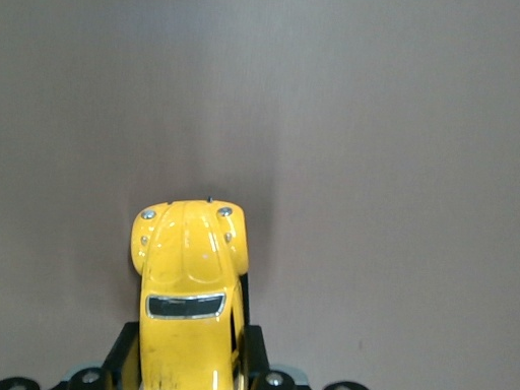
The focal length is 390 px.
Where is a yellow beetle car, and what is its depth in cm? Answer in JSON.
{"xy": [188, 243], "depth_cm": 14.0}
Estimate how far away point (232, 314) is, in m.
0.142
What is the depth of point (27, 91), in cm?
16.8
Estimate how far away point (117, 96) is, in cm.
17.0
